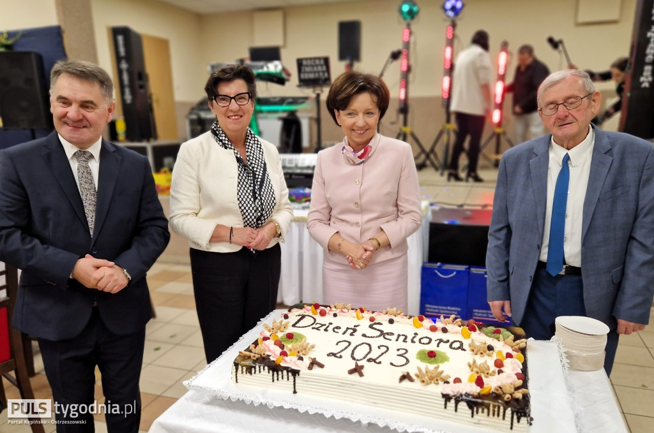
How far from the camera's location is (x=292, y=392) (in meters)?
1.09

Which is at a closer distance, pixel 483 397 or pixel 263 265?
pixel 483 397

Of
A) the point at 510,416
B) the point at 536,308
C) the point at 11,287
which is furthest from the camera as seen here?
the point at 11,287

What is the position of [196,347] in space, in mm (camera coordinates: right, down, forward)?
(-886, 888, 2975)

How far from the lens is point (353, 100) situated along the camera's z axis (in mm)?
1611

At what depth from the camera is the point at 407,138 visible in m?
8.38

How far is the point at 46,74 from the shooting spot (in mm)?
4430

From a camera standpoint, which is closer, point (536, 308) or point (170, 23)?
point (536, 308)

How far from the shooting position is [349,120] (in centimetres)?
165

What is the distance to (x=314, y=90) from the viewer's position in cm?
457

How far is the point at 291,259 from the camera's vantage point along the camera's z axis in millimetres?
3303

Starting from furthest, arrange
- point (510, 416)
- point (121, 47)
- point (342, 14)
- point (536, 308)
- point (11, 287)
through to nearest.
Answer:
point (342, 14) > point (121, 47) > point (11, 287) > point (536, 308) > point (510, 416)

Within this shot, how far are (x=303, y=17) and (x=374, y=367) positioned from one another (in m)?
9.46

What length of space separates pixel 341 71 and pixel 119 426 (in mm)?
8552

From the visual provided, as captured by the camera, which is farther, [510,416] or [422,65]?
[422,65]

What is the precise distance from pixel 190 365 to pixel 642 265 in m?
2.42

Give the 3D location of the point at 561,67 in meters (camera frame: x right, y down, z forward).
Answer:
(4.32, -2.75, 8.10)

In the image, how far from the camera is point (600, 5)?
7.63 meters

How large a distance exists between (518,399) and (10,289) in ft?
7.11

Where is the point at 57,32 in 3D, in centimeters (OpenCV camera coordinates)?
(-290, -197, 471)

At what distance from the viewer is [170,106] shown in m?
9.53

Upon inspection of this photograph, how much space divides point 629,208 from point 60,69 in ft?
6.09

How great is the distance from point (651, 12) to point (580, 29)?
5071 mm
